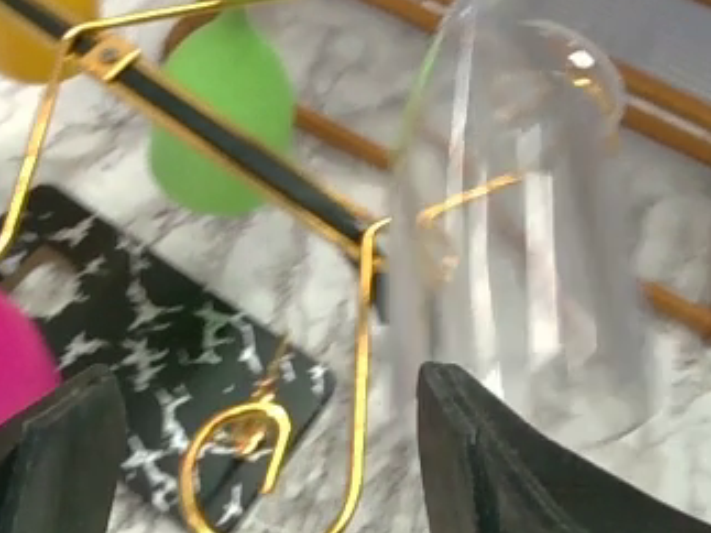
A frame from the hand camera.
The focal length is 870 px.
How far is pixel <558, 507> from where the picture was taken?

8.5 cm

Compare the depth of pixel <9, 364> and pixel <395, 509>; which is closer to the camera?

Pixel <9, 364>

Distance of pixel <326, 509> relative to pixel <62, 219>?

27.3 cm

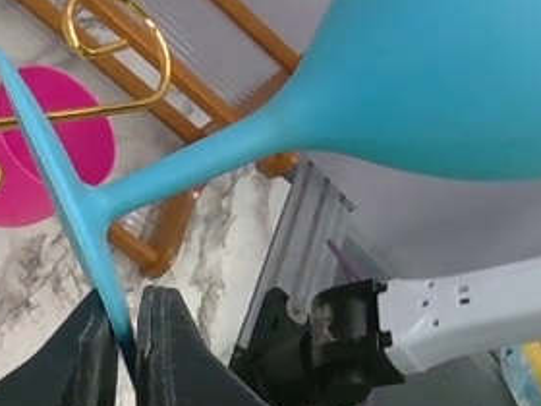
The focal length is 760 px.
How far is pixel <277, 2> from where the picture was taken?

64.2 cm

Compare the depth of pixel <501, 229> and pixel <188, 39>; which is closer to the camera?

Pixel <188, 39>

Distance of pixel <277, 2> relative to pixel <501, 229>?

43.3 cm

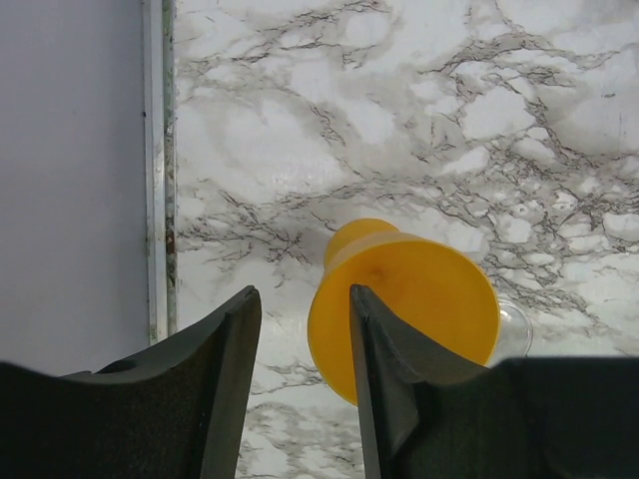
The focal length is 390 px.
How far is pixel <402, 331> from where the picture was taken?

9.6 cm

Compare the depth of pixel <49, 34> and pixel <250, 443>; which is closer to the camera?

Pixel <49, 34>

Distance of pixel <250, 443> relative to pixel <402, 331>?

32.4 cm

